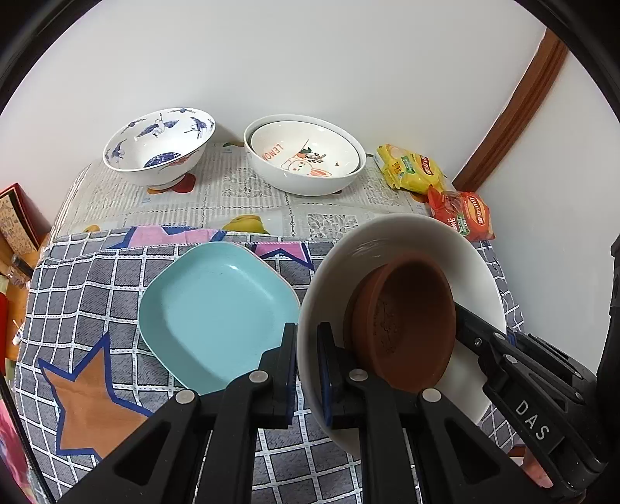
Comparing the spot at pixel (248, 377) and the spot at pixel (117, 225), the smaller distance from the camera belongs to the spot at pixel (248, 377).
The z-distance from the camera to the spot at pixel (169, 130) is 31.8 centimetres.
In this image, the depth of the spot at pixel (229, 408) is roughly 6.0 centimetres.
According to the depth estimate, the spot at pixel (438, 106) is 38.5 centimetres from the camera.
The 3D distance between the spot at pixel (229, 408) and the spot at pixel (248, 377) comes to 1.6 centimetres.
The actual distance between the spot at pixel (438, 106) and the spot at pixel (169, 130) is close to 56.4 centimetres.
